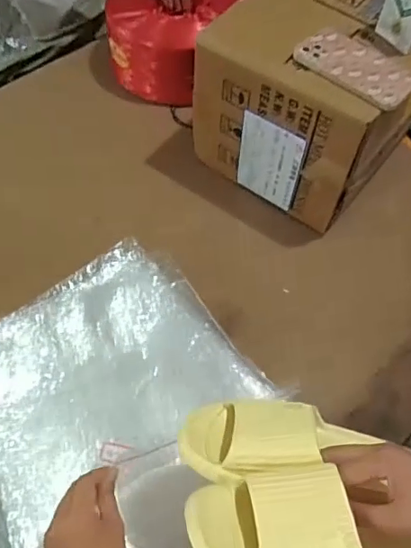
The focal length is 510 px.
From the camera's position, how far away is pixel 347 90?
683 mm

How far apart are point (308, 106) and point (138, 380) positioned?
1.403 ft

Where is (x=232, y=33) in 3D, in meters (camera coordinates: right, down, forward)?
(0.037, -0.326, 0.739)

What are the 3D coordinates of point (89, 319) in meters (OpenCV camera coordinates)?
(-0.162, 0.065, 0.711)

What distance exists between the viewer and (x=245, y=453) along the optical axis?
0.44 m

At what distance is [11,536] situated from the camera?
1.831 feet

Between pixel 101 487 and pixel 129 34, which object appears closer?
pixel 101 487

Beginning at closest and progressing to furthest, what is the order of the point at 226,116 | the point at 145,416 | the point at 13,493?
the point at 13,493 → the point at 145,416 → the point at 226,116

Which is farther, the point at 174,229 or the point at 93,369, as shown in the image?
the point at 174,229

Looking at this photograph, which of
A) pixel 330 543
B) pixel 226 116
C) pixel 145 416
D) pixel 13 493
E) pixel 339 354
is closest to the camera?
pixel 330 543

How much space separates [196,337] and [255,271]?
165 millimetres

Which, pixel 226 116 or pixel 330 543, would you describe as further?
pixel 226 116

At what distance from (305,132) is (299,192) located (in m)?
0.11

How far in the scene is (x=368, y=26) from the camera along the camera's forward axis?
0.75 metres

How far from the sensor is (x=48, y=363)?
0.67 metres

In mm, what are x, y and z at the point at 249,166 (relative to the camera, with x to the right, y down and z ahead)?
(71, -172, 851)

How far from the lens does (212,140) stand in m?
0.85

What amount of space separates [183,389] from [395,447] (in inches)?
12.73

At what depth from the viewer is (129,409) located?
2.150 feet

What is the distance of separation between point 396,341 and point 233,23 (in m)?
0.49

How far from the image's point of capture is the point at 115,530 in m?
0.45

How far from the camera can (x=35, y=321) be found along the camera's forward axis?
2.316ft

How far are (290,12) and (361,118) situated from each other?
0.20m
